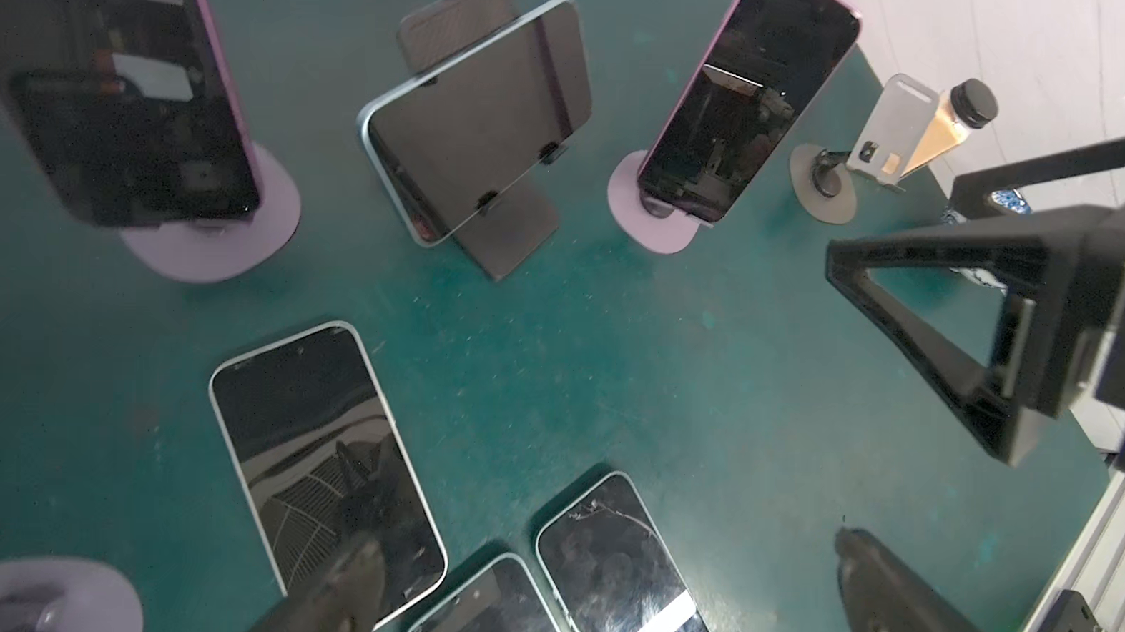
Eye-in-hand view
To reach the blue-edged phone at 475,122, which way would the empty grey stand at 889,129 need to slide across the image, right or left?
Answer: left
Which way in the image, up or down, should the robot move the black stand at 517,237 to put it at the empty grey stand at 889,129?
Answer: up
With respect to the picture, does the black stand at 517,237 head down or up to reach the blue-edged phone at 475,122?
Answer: up
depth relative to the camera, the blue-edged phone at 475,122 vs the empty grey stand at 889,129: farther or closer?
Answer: closer
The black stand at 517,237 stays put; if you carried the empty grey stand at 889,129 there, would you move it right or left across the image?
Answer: left
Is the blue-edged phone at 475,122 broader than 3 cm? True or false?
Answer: true
